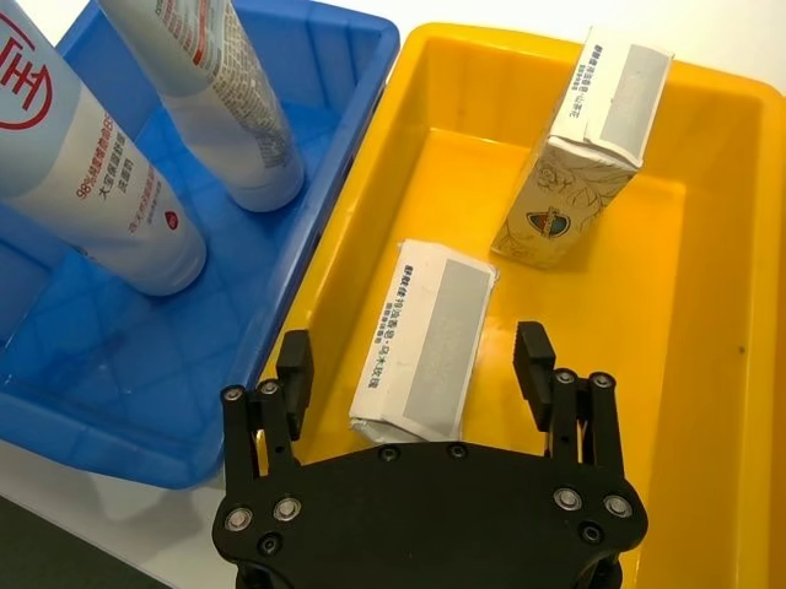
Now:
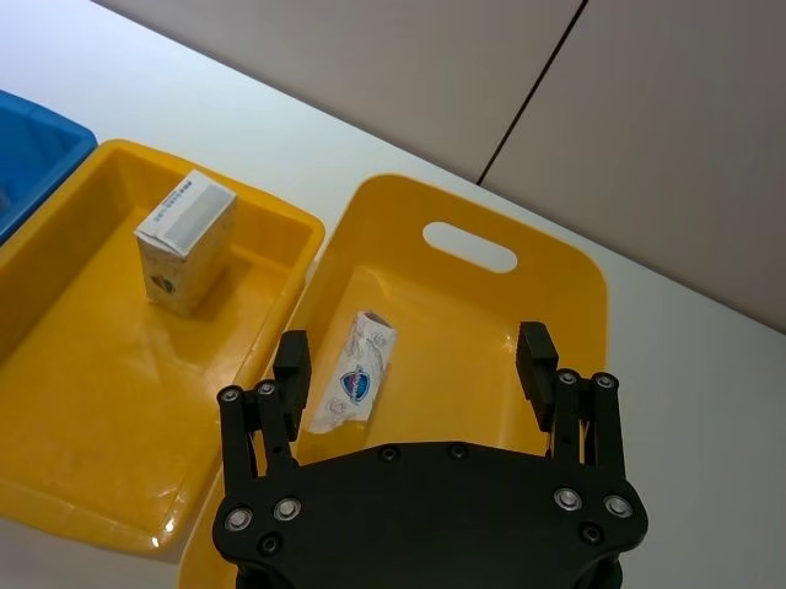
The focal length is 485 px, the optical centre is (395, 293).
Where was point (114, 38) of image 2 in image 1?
out of view
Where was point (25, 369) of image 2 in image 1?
hidden
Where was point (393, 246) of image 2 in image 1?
out of view
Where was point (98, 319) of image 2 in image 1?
hidden
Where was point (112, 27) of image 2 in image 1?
out of view
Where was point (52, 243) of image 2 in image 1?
[380, 190]
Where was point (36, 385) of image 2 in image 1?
hidden
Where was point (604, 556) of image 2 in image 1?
on the gripper
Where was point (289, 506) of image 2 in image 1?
on the gripper
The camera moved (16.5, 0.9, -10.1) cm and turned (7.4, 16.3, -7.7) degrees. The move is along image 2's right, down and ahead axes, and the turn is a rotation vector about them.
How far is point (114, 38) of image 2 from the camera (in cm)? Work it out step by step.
Match in image 1: out of view, so can't triangulate
Depth ≈ 48.6 cm
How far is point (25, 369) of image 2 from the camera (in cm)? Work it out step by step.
Match in image 1: hidden, so can't triangulate
Depth ≈ 32.4 cm
